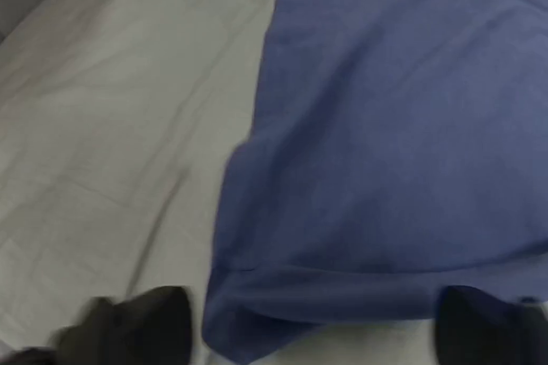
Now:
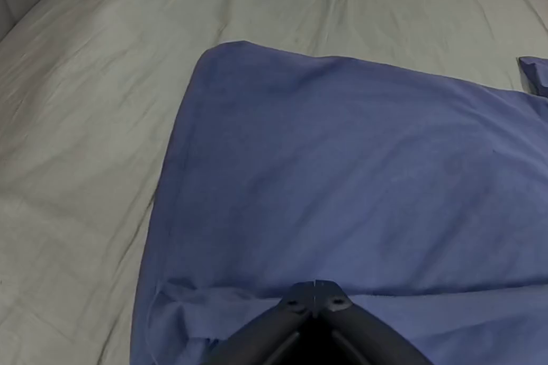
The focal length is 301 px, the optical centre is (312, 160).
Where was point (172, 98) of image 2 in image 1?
out of view
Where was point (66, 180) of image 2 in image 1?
[133, 63]
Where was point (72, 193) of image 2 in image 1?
[141, 71]
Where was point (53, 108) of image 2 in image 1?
[115, 20]
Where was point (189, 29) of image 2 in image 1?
out of view
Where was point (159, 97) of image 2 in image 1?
out of view
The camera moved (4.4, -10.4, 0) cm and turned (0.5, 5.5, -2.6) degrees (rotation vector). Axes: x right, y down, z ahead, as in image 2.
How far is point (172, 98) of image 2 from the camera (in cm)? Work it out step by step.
In image 1: out of view, so can't triangulate
Estimated depth: about 26.1 cm
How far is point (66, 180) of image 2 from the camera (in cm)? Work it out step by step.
In image 1: (133, 63)
Lens distortion: too large to triangulate
Estimated depth: about 20.2 cm
